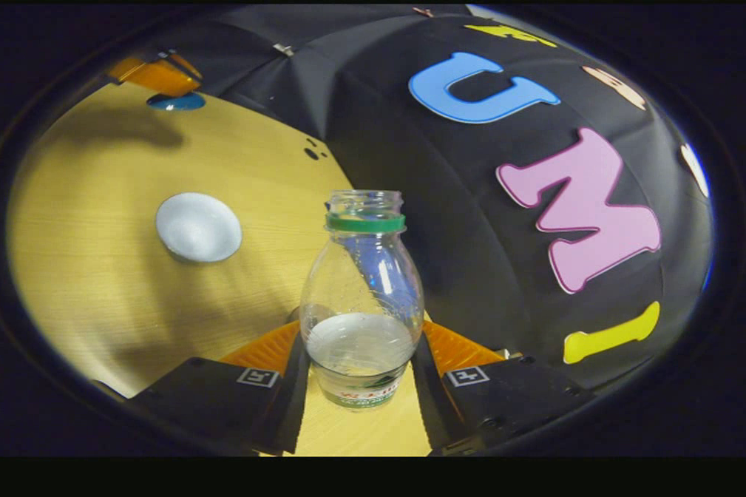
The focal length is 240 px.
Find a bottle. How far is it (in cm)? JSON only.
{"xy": [363, 296], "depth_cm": 9.7}
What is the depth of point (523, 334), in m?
0.455
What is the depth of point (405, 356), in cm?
10.5
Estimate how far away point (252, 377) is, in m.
0.073
